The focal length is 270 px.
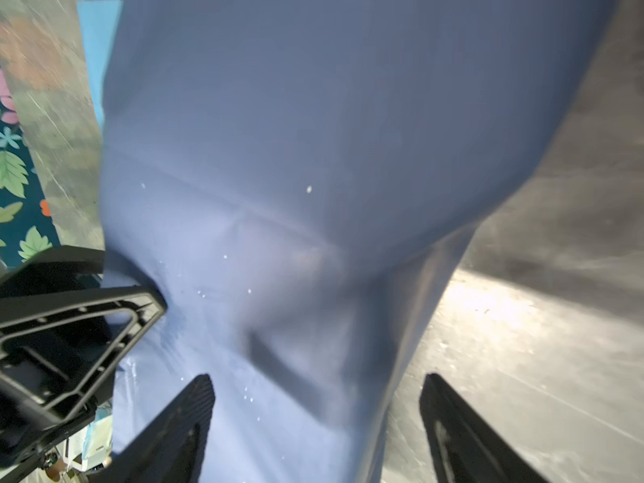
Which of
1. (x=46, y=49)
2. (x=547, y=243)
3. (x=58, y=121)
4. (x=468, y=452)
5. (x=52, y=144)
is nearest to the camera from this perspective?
(x=468, y=452)

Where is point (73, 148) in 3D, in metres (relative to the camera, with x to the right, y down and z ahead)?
(-0.310, -0.109, 0.326)

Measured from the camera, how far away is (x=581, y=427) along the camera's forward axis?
0.398 feet

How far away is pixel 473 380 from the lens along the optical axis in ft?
0.461

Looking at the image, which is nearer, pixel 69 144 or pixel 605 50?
pixel 605 50

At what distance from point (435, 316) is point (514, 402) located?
1.98 inches

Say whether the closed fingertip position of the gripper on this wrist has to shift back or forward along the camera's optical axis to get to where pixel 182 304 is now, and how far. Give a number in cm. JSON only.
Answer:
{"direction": "forward", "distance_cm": 2.9}

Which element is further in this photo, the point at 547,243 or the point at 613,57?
the point at 547,243

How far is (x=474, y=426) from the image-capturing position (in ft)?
0.228

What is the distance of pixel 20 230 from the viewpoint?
50.3 cm

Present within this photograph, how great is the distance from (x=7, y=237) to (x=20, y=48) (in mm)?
353

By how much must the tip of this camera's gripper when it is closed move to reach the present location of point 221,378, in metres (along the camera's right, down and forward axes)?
(-0.044, 0.013, 0.033)

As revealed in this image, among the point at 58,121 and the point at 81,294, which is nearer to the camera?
the point at 81,294

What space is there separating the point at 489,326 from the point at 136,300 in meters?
0.167

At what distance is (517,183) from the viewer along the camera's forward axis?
104mm

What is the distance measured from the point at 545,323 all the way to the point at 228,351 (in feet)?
0.443

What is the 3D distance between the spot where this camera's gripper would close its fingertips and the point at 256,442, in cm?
6.2

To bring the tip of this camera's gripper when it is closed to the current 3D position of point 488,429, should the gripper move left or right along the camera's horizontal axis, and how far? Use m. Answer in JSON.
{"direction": "right", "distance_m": 0.044}

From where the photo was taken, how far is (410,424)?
0.172 metres

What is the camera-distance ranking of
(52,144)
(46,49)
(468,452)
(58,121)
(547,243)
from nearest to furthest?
1. (468,452)
2. (547,243)
3. (46,49)
4. (58,121)
5. (52,144)

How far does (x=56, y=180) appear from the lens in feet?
1.314

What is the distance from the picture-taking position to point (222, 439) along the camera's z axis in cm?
14.1

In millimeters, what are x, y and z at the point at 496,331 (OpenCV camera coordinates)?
(80, 39, 127)

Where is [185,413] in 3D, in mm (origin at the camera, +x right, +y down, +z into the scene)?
(-38, 44, 75)

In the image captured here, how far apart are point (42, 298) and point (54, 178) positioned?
413 mm

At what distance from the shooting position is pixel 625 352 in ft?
0.344
